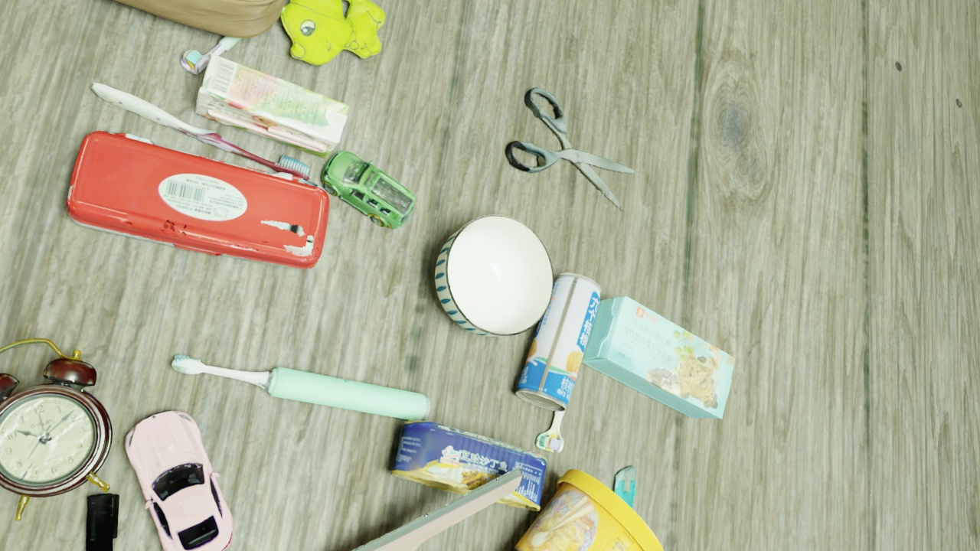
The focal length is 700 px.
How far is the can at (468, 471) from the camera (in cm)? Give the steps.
Edges: (397, 444), (543, 485)
Physical size across the view ≈ 13.9 cm
Apparent size = sqrt((543 - 397)^2 + (485 - 444)^2) = 152 px
Distance = focal length * physical size / apparent size = 700 * 13.9 / 152 = 64.0 cm
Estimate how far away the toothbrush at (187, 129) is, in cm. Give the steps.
Edges: (91, 86), (309, 177)
Physical size across the view ≈ 20.4 cm
Apparent size = sqrt((309 - 91)^2 + (177 - 86)^2) = 236 px
Distance = focal length * physical size / apparent size = 700 * 20.4 / 236 = 60.5 cm
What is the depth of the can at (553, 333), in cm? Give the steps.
Edges: (580, 275), (538, 406)
Physical size across the view ≈ 14.0 cm
Apparent size = sqrt((580 - 538)^2 + (406 - 275)^2) = 138 px
Distance = focal length * physical size / apparent size = 700 * 14.0 / 138 = 71.0 cm
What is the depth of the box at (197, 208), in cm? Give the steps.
Edges: (71, 173), (325, 233)
Physical size across the view ≈ 22.0 cm
Apparent size = sqrt((325 - 71)^2 + (233 - 173)^2) = 261 px
Distance = focal length * physical size / apparent size = 700 * 22.0 / 261 = 59.0 cm
